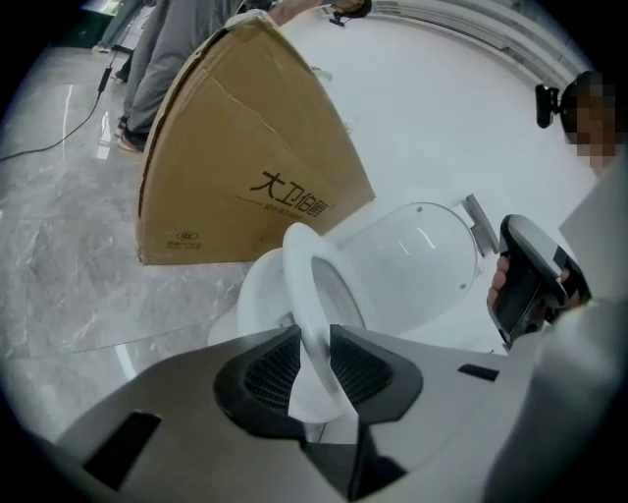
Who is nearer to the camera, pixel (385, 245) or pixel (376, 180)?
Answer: Pixel (385, 245).
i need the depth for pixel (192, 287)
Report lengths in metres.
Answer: Approximately 0.397 meters.
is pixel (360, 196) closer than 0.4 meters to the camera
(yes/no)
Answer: No.
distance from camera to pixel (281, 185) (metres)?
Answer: Approximately 0.359 meters.
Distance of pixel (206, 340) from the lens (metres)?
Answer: Approximately 0.356 meters.
